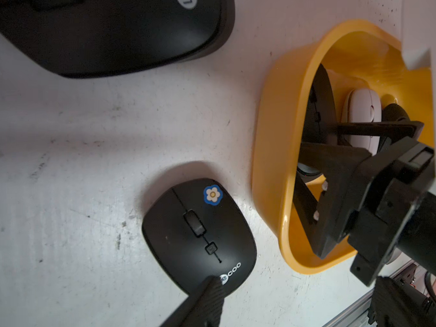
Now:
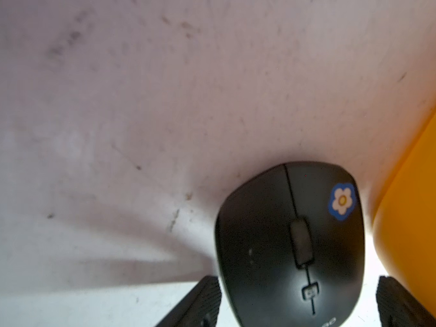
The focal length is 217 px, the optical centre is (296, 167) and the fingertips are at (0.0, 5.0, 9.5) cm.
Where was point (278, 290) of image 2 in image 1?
[190, 253]
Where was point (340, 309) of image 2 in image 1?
[239, 256]
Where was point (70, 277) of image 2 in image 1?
[58, 300]
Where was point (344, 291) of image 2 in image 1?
[234, 242]
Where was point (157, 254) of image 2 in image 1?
[114, 266]
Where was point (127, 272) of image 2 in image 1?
[97, 285]
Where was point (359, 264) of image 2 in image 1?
[238, 224]
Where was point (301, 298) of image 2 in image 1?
[206, 254]
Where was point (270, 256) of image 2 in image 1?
[179, 236]
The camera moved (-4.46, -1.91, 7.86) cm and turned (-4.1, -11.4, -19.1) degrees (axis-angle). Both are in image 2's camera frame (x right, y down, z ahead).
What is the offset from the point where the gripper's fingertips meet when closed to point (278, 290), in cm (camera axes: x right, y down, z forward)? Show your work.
Same point in image 1: (190, 253)
Lens distortion: small
Without the rotation = (190, 253) rotated by (4.1, 11.4, 19.1) degrees = (223, 201)
Disparity in y = 201 - 290 = -89 px
Pixels from centre = 201 - 167 = 34 px
Depth = (focal length · move down - pixels from centre · move ahead) / disparity = (217 · (-1.91) - 34 · 7.86) / (-89) = (-414.47 - 267.24) / (-89) = -681.71 / (-89) = 7.7 cm
Right of the camera ≈ -0.6 cm
Down from the camera ≈ 4.1 cm
Offset = (right, down, depth) - fingertips = (-0.6, 4.1, 7.7) - (0.0, 5.0, 9.5) = (-0.6, -0.9, -1.8) cm
Between the fingers? maybe
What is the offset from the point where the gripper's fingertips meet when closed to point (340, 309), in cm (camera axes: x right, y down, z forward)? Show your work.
Same point in image 1: (239, 256)
Lens distortion: small
Without the rotation = (239, 256) rotated by (4.1, 11.4, 19.1) degrees = (262, 220)
Disparity in y = 220 - 309 = -89 px
Pixels from centre = 220 - 167 = 53 px
Depth = (focal length · move down - pixels from centre · move ahead) / disparity = (217 · (-1.91) - 53 · 7.86) / (-89) = (-414.47 - 416.58) / (-89) = -831.05 / (-89) = 9.3 cm
Right of the camera ≈ 1.9 cm
Down from the camera ≈ 5.8 cm
Offset = (right, down, depth) - fingertips = (1.9, 5.8, 9.3) - (0.0, 5.0, 9.5) = (1.9, 0.8, -0.2) cm
Between the fingers? yes
